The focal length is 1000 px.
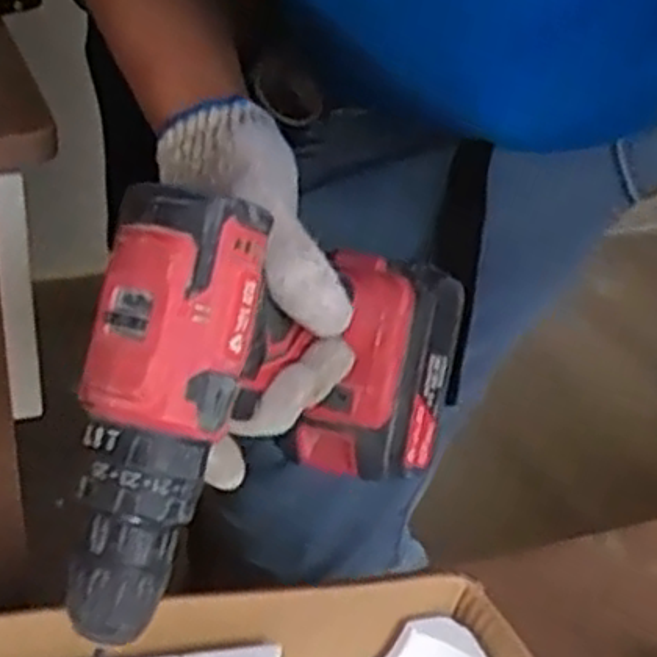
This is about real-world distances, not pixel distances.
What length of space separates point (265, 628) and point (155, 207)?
0.266 metres

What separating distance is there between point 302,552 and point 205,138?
16.15 inches

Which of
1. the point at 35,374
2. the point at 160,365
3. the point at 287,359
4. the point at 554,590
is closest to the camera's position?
the point at 160,365

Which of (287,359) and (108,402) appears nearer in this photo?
(108,402)

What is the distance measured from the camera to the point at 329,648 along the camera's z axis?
540mm

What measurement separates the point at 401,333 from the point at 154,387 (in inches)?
7.11

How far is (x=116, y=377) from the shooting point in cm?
34.1

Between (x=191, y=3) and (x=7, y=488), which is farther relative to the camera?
(x=7, y=488)

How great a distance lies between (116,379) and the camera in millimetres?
341

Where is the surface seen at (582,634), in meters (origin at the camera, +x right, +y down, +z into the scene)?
(0.207, 0.251, 0.839)

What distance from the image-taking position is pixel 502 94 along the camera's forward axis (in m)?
0.384

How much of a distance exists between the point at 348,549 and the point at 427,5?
0.493 meters

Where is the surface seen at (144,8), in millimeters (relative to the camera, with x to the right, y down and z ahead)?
(-81, -140, 442)

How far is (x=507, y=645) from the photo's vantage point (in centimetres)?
54.1

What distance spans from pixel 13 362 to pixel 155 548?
0.249m

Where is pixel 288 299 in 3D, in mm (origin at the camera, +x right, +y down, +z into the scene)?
(-16, -11, 395)

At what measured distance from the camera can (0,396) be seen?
0.585 meters

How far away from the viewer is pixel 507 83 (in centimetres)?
37.5

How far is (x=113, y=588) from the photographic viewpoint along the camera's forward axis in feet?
1.139

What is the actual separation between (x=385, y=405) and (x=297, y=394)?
7.7 centimetres

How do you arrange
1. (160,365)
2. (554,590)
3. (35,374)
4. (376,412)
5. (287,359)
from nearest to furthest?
(160,365) → (287,359) → (376,412) → (35,374) → (554,590)

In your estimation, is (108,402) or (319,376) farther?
(319,376)

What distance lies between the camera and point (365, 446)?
1.648 feet
